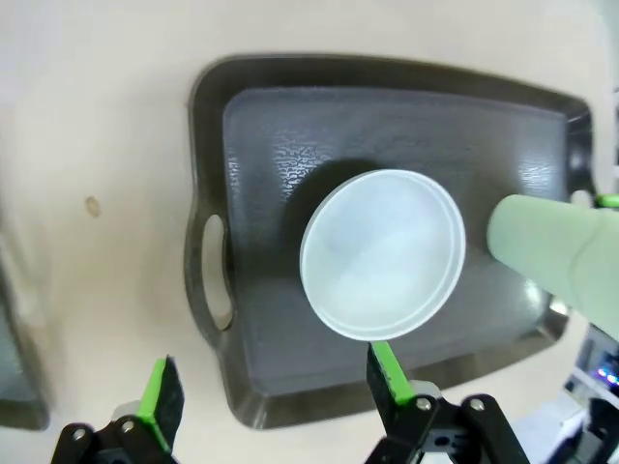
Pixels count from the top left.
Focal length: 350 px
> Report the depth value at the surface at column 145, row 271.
Approx. 24.2 centimetres.
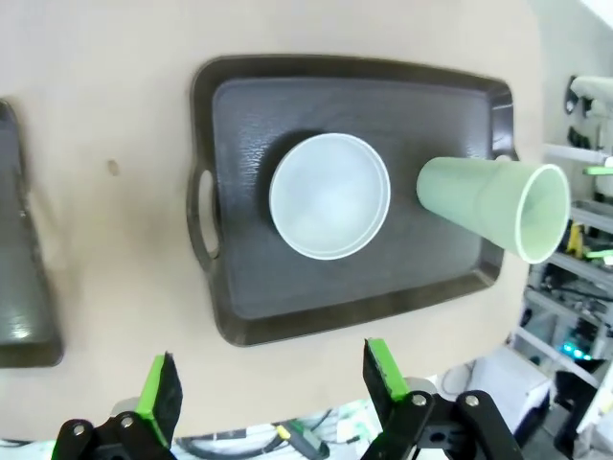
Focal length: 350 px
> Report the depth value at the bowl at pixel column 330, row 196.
Approx. 34.5 centimetres.
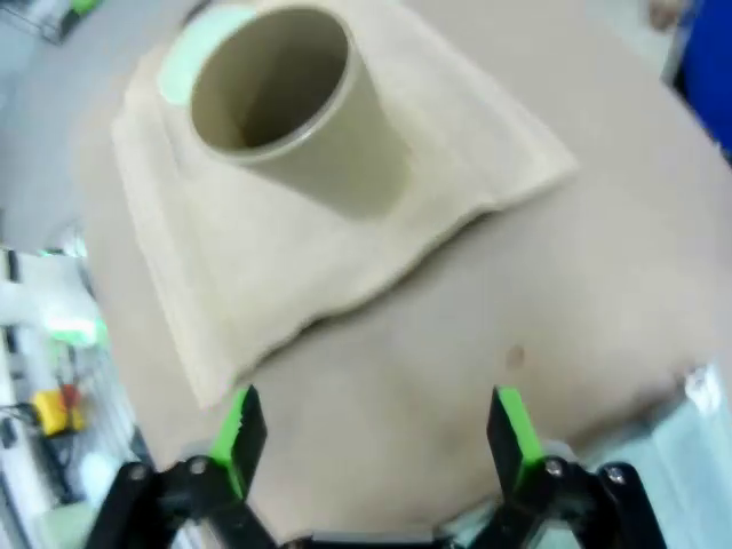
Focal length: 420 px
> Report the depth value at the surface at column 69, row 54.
Approx. 213.5 centimetres.
